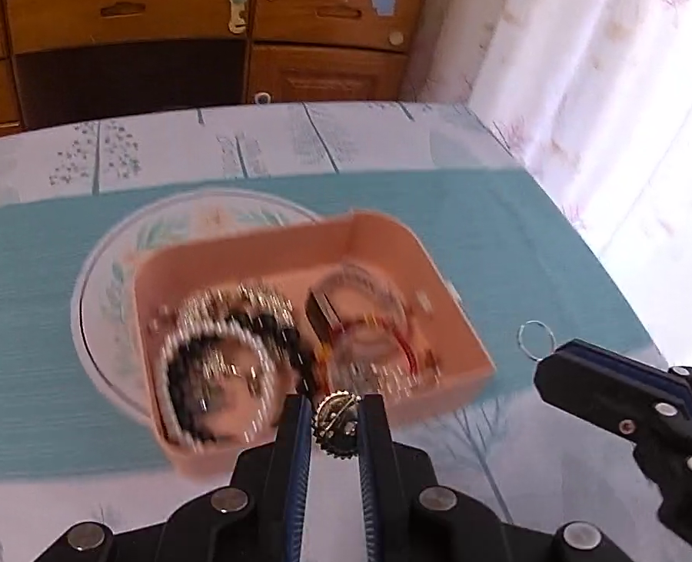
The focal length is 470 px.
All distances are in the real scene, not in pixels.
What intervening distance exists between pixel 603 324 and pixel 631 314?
4.8cm

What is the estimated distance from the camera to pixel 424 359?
1.034 ft

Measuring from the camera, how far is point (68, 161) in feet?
1.271

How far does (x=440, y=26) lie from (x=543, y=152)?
42.9 centimetres

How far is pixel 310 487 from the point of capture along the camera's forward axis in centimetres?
25.2

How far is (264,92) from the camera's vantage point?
3.265ft

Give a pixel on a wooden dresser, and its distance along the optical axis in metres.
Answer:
[148, 19], 0.788 metres

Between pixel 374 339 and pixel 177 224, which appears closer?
pixel 374 339

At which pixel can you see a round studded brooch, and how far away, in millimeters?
(338,427), 134 millimeters

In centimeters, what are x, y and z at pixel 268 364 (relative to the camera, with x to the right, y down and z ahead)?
(-4.6, 4.9, 27.5)

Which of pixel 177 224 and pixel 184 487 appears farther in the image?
pixel 177 224

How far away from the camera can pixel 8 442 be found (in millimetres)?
223

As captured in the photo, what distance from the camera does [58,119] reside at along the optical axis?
899mm

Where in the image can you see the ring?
(534, 334)

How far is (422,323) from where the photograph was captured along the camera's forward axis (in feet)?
1.072

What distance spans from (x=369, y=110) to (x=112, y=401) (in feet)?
1.388

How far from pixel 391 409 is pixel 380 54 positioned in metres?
0.932

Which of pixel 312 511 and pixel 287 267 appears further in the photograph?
pixel 287 267

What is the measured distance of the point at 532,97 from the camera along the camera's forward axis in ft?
2.222

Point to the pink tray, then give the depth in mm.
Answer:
(429, 401), 262 mm

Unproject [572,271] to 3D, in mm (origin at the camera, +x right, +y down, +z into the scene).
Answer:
(215, -9, 414)
